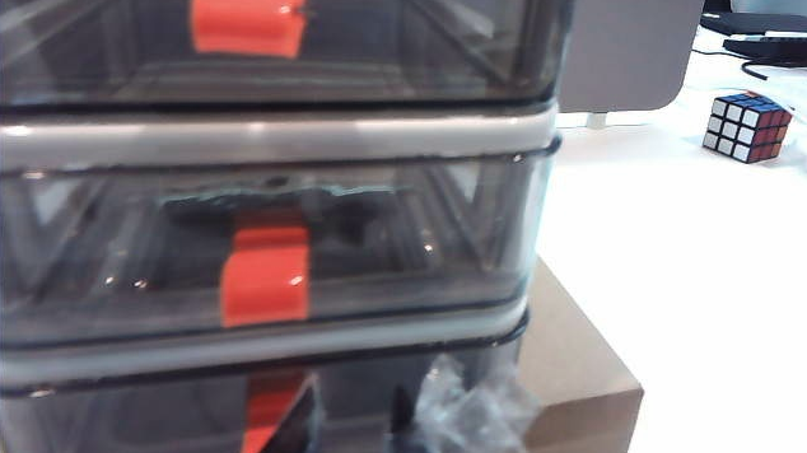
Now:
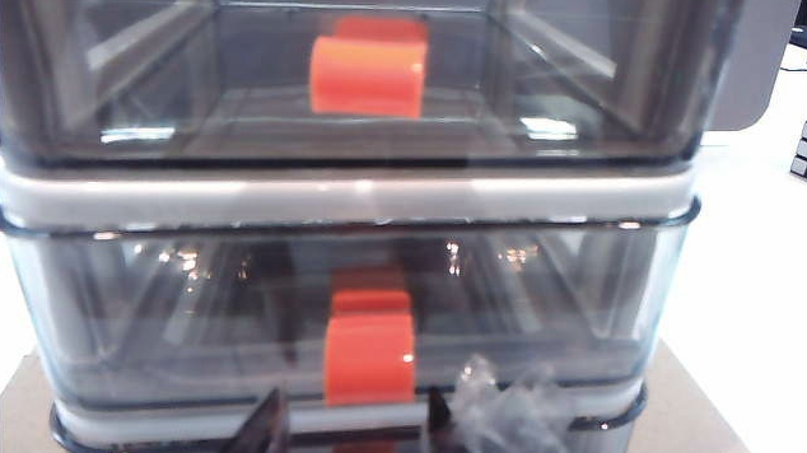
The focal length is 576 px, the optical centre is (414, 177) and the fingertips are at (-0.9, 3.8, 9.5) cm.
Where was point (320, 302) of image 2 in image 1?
[226, 243]
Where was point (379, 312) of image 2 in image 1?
[276, 246]
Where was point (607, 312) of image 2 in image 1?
[490, 241]
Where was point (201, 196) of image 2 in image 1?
[102, 138]
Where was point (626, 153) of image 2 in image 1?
[494, 96]
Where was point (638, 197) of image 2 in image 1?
[502, 133]
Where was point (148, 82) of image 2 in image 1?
[58, 44]
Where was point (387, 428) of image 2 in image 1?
[291, 357]
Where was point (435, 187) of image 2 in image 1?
[323, 127]
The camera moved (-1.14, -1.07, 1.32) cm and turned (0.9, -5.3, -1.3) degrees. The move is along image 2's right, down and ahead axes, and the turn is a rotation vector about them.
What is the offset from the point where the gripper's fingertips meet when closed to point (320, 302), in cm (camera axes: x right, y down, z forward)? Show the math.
Match in image 1: (226, 243)
Lens distortion: small
With the camera's turn undone = (226, 243) rotated by (-0.9, 5.3, 1.3) degrees = (282, 247)
Disparity in y = 247 - 302 = -55 px
Pixels from centre = 247 - 177 = 70 px
Depth = (focal length × move down - pixels from centre × move ahead) / disparity = (576 × (-1.07) - 70 × 1.32) / (-55) = (-616.32 - 92.4) / (-55) = -708.72 / (-55) = 12.9 cm
Right of the camera = (x - centre x) × depth / focal length = (320 - 414) × 12.9 / 576 = -2.1 cm
Down from the camera = (y - centre y) × depth / focal length = (302 - 177) × 12.9 / 576 = 2.8 cm
Offset = (right, down, depth) - fingertips = (-2.1, 2.8, 12.9) - (-0.9, 3.8, 9.5) = (-1.2, -1.0, 3.4) cm
Between the fingers? no
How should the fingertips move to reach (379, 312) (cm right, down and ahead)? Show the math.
Match in image 1: (276, 246)
Lens distortion: small
With the camera's turn undone = (276, 246) rotated by (-0.9, 5.3, 1.3) degrees = (329, 251)
Disparity in y = 251 - 312 = -61 px
Pixels from centre = 251 - 177 = 74 px
Depth = (focal length × move down - pixels from centre × move ahead) / disparity = (576 × (-1.07) - 74 × 1.32) / (-61) = (-616.32 - 97.68) / (-61) = -714 / (-61) = 11.7 cm
Right of the camera = (x - centre x) × depth / focal length = (379 - 414) × 11.7 / 576 = -0.7 cm
Down from the camera = (y - centre y) × depth / focal length = (312 - 177) × 11.7 / 576 = 2.7 cm
Offset = (right, down, depth) - fingertips = (-0.7, 2.7, 11.7) - (-0.9, 3.8, 9.5) = (0.2, -1.1, 2.2) cm
Between the fingers? no
